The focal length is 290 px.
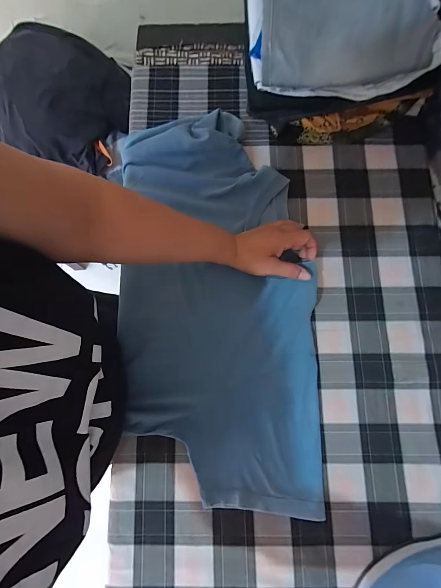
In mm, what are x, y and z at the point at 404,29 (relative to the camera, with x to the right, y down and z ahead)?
(229, -328, 362)

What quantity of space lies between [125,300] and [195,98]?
1.258ft

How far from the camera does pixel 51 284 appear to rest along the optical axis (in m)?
0.325

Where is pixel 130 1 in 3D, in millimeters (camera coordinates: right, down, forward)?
(-234, -764, 761)

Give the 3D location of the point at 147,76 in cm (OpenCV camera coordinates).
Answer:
(-13.2, -39.5, 52.9)

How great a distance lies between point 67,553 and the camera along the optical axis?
24.4 cm

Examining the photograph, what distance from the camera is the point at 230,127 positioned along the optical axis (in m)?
0.470

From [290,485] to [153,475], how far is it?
191mm

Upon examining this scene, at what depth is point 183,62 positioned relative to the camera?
1.755 ft

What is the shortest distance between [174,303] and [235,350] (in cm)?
11.5

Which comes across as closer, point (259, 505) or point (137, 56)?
point (259, 505)

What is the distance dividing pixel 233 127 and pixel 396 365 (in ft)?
1.463

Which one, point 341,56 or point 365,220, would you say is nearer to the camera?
point 341,56

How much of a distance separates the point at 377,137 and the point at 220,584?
71.2 centimetres

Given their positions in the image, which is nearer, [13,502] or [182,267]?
[13,502]

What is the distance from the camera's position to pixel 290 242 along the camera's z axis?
406 millimetres

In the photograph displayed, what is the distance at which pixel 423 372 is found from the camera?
0.430 m

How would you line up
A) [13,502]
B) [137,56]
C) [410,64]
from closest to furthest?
1. [13,502]
2. [410,64]
3. [137,56]

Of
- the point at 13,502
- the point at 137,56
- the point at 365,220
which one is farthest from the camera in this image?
the point at 137,56

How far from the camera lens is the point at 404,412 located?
1.377ft

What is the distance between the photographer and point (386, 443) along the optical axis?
0.413 m

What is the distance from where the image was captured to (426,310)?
445 mm

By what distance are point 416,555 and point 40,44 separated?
1.163 metres
